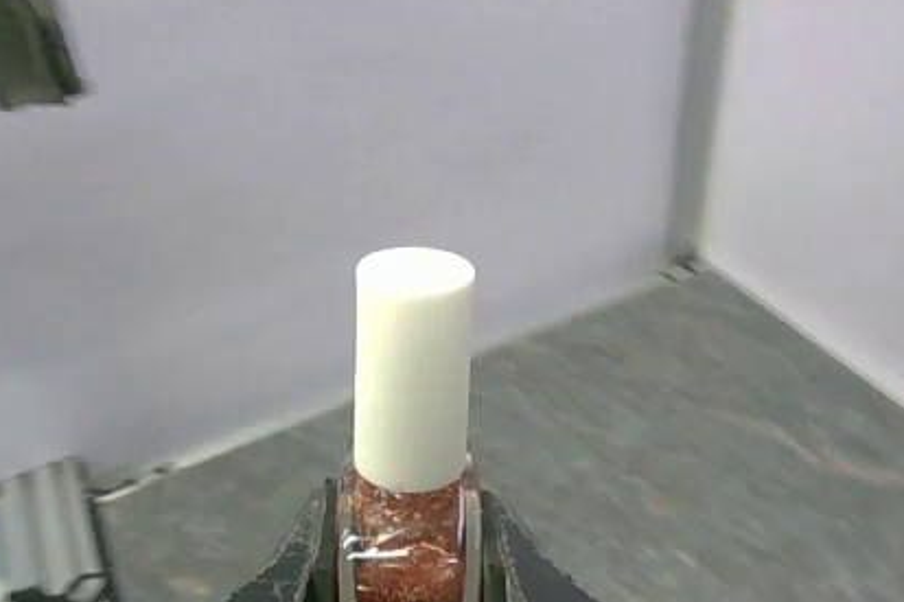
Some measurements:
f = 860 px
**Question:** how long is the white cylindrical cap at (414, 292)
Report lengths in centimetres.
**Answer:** ~3 centimetres

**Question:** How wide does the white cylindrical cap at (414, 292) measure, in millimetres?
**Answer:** ~15 millimetres

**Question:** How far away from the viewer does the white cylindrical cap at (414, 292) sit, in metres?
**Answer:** ~0.11 metres

